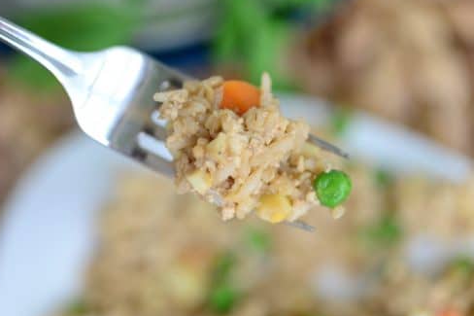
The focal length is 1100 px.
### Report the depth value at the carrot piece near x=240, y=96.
approximately 25.0 centimeters

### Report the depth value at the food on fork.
approximately 23.8 centimeters

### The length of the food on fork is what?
approximately 4.8 centimeters

